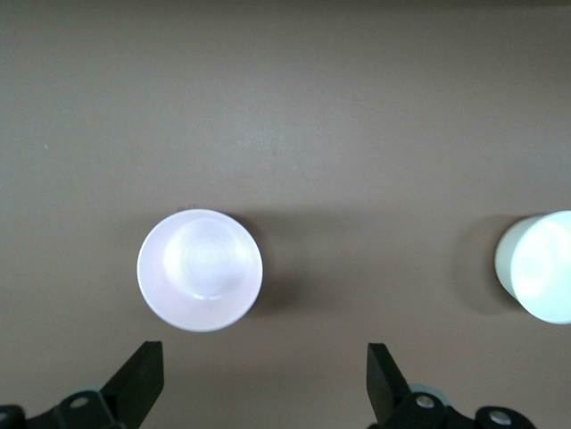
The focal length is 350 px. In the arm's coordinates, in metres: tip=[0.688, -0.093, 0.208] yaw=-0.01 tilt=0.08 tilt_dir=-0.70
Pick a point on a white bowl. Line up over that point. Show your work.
White bowl: at (533, 249)
Spot straight below the gripper: (266, 248)
Error right in the picture ≈ 0.302 m
Error up in the picture ≈ -0.009 m
Picture right, in the arm's axes = (cos(yaw), sin(yaw)) = (cos(-0.01), sin(-0.01)) = (1.000, -0.010)
Picture up, in the arm's axes = (-sin(yaw), cos(yaw)) = (0.010, 1.000)
Move = error right · picture right + error up · picture up = 0.302 · (1.000, -0.010) + (-0.009) · (0.010, 1.000) = (0.302, -0.012) m
Goal = tip + move = (0.688, -0.093) + (0.302, -0.012) = (0.990, -0.105) m
Length of the move = √(0.302² + (-0.012)²) = 0.302 m
Lined up before the move (within 0.02 m)? 0.302 ≥ 0.02, so no
